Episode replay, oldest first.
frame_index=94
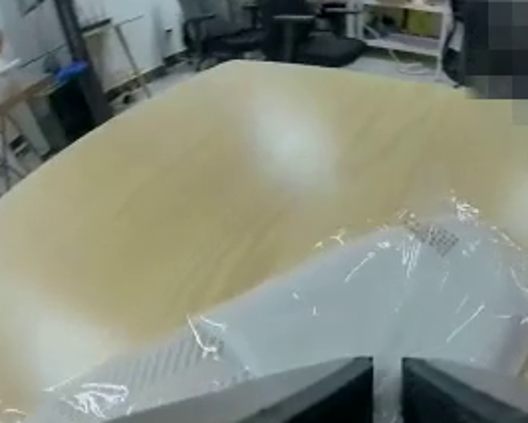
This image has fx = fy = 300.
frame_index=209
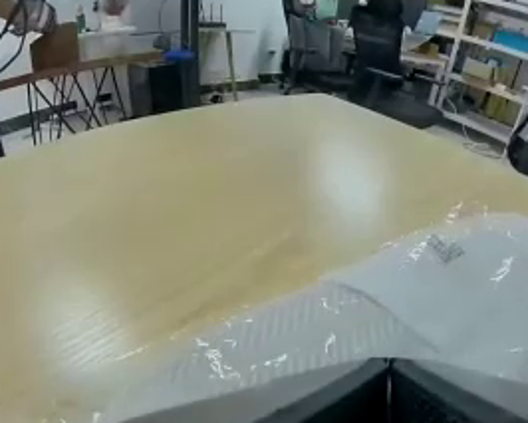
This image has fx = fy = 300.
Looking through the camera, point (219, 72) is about 309.9 cm away.
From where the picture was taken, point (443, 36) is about 252.6 cm away.
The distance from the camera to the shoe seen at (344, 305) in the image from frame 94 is 14.2 cm.
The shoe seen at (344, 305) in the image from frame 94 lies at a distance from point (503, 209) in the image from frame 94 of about 13.8 cm.
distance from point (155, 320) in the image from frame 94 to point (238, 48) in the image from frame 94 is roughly 199.6 cm
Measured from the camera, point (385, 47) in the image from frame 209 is 172.8 cm away.
